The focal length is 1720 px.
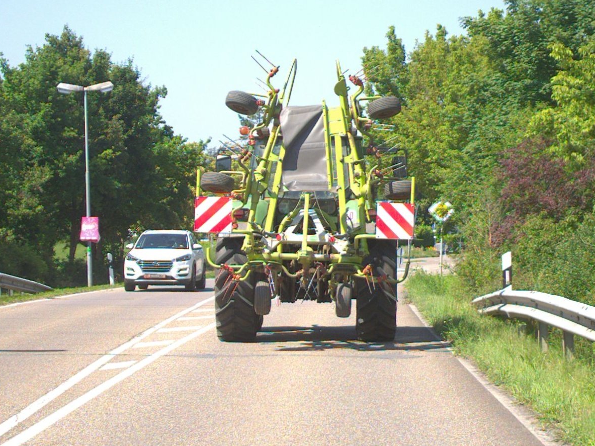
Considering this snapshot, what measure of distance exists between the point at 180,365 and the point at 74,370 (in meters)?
1.23

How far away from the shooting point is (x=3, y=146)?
5702cm

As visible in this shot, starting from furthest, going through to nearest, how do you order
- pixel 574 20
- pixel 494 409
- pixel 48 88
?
pixel 48 88, pixel 574 20, pixel 494 409

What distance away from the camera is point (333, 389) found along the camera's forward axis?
50.9 feet

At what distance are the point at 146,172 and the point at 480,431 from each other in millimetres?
65605

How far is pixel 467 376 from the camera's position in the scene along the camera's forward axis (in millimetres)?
16847

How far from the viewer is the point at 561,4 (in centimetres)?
4917

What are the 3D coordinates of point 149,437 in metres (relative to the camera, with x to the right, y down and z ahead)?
(-1.02, 1.46, 11.82)

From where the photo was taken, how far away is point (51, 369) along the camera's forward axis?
57.2ft

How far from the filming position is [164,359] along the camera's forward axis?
744 inches

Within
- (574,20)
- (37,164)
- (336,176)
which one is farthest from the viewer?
(37,164)

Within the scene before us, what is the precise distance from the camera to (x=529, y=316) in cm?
2008

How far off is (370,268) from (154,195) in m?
59.7

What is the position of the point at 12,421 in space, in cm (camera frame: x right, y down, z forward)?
(-208, 144, 1261)

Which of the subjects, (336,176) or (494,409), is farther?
(336,176)

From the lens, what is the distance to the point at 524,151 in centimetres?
4002

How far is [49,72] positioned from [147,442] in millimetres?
62026

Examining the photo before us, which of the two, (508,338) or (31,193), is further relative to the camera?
(31,193)

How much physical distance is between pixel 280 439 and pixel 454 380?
492cm

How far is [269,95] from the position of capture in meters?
20.4

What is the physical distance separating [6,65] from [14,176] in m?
6.21

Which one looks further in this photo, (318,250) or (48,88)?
(48,88)

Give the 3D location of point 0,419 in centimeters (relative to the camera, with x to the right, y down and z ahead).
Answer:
(-219, 144, 1271)
